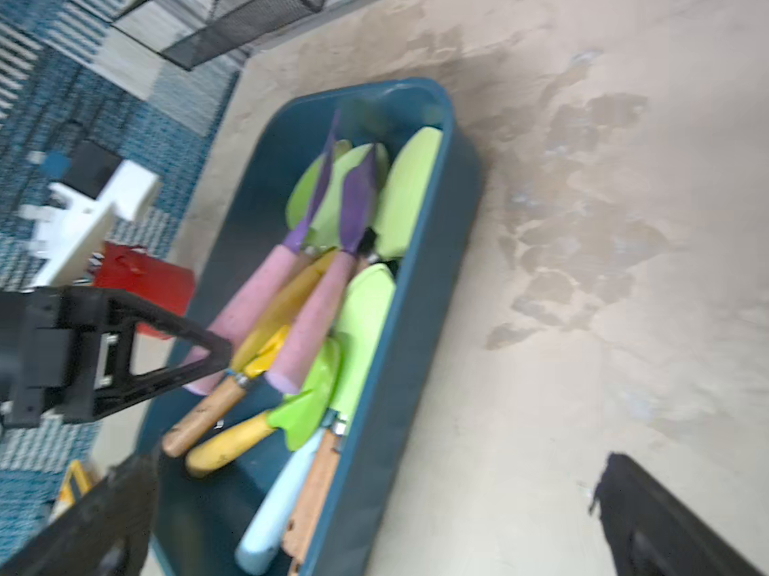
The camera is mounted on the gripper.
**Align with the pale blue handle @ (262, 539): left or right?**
left

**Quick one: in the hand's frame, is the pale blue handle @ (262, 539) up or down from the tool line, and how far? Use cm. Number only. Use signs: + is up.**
-23.9

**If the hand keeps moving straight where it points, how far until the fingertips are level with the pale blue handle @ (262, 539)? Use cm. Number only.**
13.1

